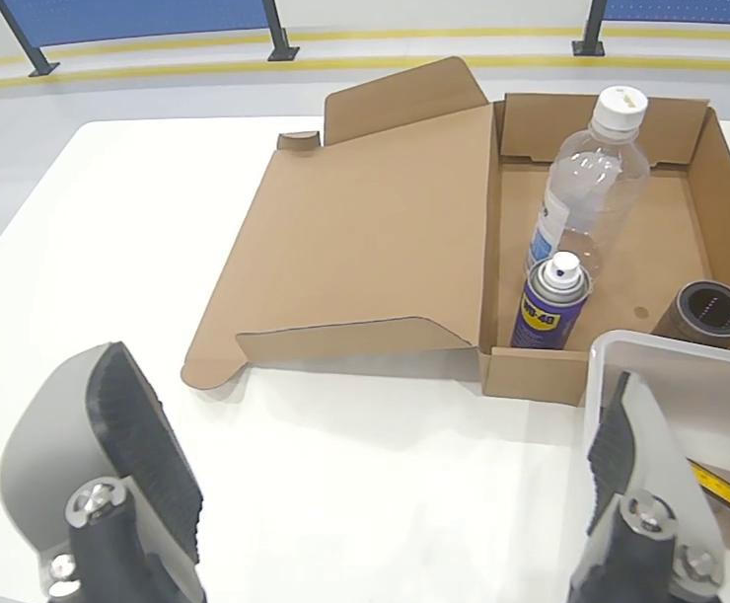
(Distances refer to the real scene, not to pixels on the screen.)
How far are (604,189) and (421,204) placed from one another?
0.17 metres

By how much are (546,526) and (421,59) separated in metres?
2.31

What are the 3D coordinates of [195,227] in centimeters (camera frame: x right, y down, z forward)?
(-19.3, -8.4, 55.2)

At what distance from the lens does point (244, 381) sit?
0.42m

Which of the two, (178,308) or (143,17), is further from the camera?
(143,17)

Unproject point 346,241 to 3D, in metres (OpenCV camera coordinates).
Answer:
(-0.017, -0.057, 0.464)

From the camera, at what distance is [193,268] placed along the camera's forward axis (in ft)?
1.68

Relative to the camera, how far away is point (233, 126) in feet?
2.18

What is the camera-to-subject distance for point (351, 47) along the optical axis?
7.829ft

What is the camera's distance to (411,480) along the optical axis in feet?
1.15

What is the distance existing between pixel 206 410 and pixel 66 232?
13.08 inches

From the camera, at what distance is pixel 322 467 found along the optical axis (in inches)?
14.37

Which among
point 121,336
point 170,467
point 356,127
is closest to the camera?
point 170,467

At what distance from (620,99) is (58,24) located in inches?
127.26

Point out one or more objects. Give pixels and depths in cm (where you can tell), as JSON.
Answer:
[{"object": "bare white table", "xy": [368, 437], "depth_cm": 37.5}, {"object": "water bottle", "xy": [596, 181]}, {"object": "spray can", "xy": [550, 301], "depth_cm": 31.8}, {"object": "black cylinder", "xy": [707, 309], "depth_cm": 34.1}, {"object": "bin", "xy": [641, 346], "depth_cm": 29.3}]

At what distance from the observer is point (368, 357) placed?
42.1cm

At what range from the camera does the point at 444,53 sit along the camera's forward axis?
7.401 ft

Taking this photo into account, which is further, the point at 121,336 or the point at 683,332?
the point at 121,336
